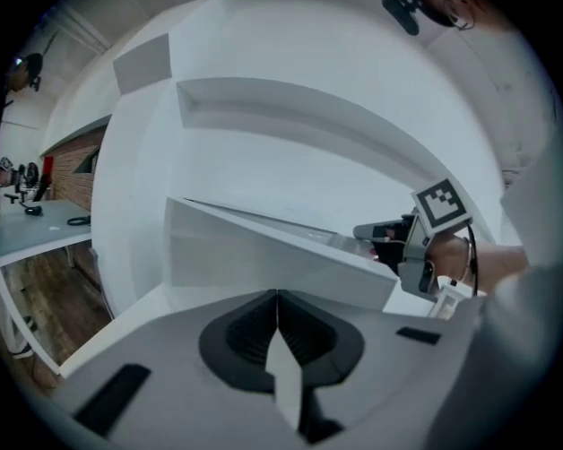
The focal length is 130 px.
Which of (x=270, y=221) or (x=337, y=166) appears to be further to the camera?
(x=337, y=166)

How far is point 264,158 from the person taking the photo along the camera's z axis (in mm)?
519

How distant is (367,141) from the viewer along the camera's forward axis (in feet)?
1.739

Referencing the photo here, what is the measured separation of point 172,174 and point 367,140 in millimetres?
934

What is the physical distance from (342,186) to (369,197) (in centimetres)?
15.7

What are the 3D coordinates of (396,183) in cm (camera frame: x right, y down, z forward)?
(60.5, -21.8, 57.0)

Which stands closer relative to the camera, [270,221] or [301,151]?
[270,221]

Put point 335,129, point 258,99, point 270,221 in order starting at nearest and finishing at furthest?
point 270,221, point 258,99, point 335,129

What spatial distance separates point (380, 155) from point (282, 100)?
1.724 feet

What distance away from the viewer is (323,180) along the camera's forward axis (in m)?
0.548

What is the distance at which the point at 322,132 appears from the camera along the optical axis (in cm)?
51.5

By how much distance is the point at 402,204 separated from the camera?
0.588 m

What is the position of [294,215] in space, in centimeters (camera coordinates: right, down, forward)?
(5.4, -3.9, 56.0)

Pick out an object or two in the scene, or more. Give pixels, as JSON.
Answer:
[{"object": "door", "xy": [263, 255]}]

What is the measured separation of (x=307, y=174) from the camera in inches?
21.27

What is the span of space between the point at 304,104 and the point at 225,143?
366mm

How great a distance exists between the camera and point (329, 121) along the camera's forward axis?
0.505 metres

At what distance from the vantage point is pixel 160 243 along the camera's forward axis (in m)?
0.518
